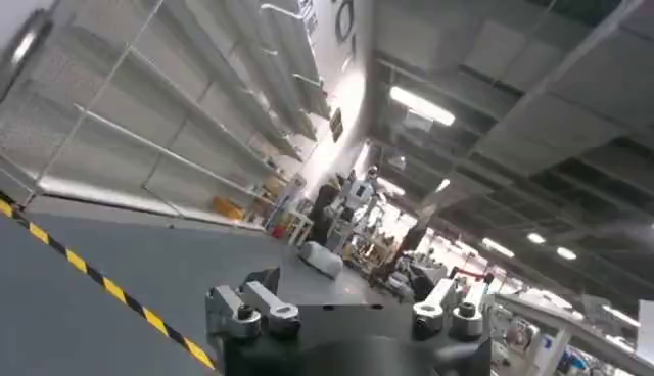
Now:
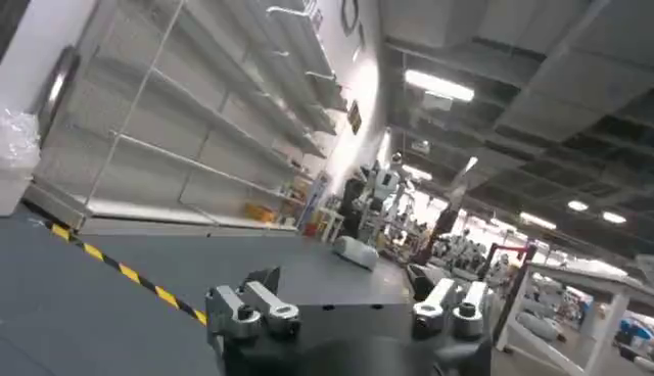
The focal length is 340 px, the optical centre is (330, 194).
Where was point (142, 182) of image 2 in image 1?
[106, 163]
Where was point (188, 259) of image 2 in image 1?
[144, 250]
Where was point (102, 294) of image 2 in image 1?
[40, 282]
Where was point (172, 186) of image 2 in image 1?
[137, 172]
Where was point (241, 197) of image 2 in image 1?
[211, 191]
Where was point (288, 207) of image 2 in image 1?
[258, 207]
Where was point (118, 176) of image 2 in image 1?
[79, 154]
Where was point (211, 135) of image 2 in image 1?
[186, 124]
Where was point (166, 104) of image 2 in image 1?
[142, 86]
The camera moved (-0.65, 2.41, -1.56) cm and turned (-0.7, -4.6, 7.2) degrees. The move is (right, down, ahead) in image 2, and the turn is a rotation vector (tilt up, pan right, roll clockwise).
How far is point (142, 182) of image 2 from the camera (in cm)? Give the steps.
Match in image 1: (106, 163)
Lens distortion: small
Corrected for the turn = (106, 163) rotated by (0.7, 4.6, -7.2) degrees = (141, 186)
Shift in y = 186 - 182 = 4 px, too small to triangulate
Depth ~ 194.6 cm
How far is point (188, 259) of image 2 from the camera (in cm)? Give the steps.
Match in image 1: (144, 250)
Lens distortion: small
Corrected for the turn = (144, 250) rotated by (0.7, 4.6, -7.2) degrees = (186, 264)
Shift in y = 264 - 259 = 5 px, too small to triangulate
Depth ~ 166.5 cm
